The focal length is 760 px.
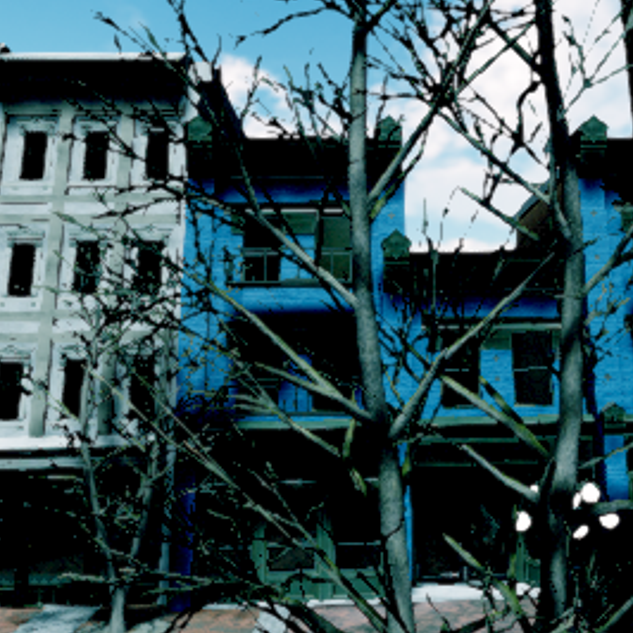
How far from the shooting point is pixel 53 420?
66.5 ft

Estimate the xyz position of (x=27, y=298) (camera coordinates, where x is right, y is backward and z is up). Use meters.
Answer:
(-7.17, -20.45, 0.71)

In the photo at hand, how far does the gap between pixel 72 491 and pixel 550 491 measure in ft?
49.0

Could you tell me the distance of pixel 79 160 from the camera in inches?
814

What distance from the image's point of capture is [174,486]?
61.9ft

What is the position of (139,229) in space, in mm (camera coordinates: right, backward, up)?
(-4503, -20354, 2455)

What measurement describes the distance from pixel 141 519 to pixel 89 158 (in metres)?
9.27

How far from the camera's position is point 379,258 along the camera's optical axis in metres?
19.4

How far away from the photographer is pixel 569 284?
589 cm

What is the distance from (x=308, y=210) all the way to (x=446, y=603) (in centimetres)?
989

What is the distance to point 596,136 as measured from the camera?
18.7m

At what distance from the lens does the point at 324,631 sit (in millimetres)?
5617

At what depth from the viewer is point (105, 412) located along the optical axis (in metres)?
20.0

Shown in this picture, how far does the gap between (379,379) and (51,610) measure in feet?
53.3

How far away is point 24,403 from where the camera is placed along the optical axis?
20308 mm

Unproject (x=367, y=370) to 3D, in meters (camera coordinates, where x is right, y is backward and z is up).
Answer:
(0.41, -5.87, -0.34)
